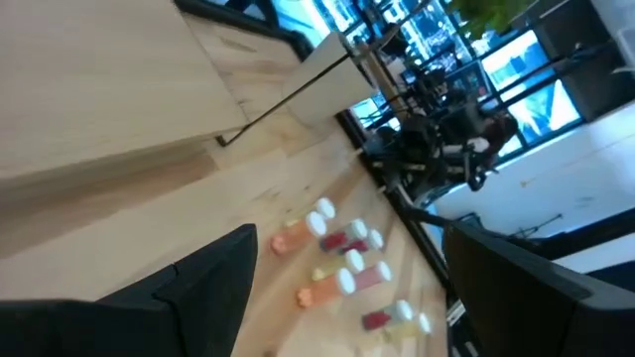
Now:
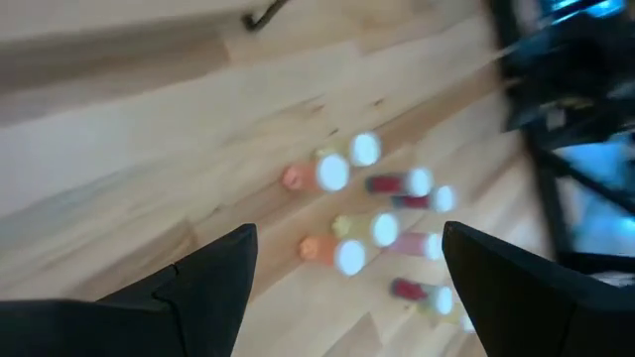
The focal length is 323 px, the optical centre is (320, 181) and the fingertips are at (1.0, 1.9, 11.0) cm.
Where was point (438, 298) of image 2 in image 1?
[399, 311]
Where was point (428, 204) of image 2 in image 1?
[367, 246]
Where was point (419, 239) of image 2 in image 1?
[373, 269]
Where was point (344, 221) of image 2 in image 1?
[319, 271]
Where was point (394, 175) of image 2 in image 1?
[338, 230]
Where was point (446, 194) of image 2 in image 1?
[376, 235]
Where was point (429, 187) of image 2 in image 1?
[366, 231]
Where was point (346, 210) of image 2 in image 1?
[316, 264]
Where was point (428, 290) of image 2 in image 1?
[388, 310]
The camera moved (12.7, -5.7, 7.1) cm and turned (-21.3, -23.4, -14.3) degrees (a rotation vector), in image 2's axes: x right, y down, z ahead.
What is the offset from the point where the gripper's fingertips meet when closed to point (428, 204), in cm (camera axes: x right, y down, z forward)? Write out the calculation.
Match in image 1: (367, 246)
Lens distortion: small
Without the rotation = (367, 246) rotated by (21.3, 23.4, 14.3) degrees = (512, 154)
Parallax in x = 512 - 428 = 84 px
Pixels from centre = 512 - 320 = 192 px
Depth = (focal length * move right - pixels from centre * move ahead) / parallax = (323 * 12.7 - 192 * 7.1) / 84 = (4102.1 - 1363.2) / 84 = 2738.9 / 84 = 32.6 cm
Right of the camera = (x - centre x) * depth / focal length = (428 - 320) * 32.6 / 323 = 10.9 cm
Down from the camera = (y - centre y) * depth / focal length = (204 - 181) * 32.6 / 323 = 2.3 cm
From the fingertips = (right, down, depth) - fingertips = (10.9, 2.3, 32.6) - (1.0, 1.9, 11.0) = (9.9, 0.4, 21.6) cm
Is that point where the fingertips would close? no
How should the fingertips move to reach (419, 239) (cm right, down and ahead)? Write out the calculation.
Match in image 1: (373, 269)
Lens distortion: small
Without the rotation = (373, 269) rotated by (21.3, 23.4, 14.3) degrees = (509, 180)
Parallax in x = 509 - 419 = 90 px
Pixels from centre = 509 - 320 = 189 px
Depth = (focal length * move right - pixels from centre * move ahead) / parallax = (323 * 12.7 - 189 * 7.1) / 90 = (4102.1 - 1341.9) / 90 = 2760.2 / 90 = 30.7 cm
Right of the camera = (x - centre x) * depth / focal length = (419 - 320) * 30.7 / 323 = 9.4 cm
Down from the camera = (y - centre y) * depth / focal length = (239 - 181) * 30.7 / 323 = 5.5 cm
From the fingertips = (right, down, depth) - fingertips = (9.4, 5.5, 30.7) - (1.0, 1.9, 11.0) = (8.4, 3.6, 19.7) cm
Is that point where the fingertips would close? no
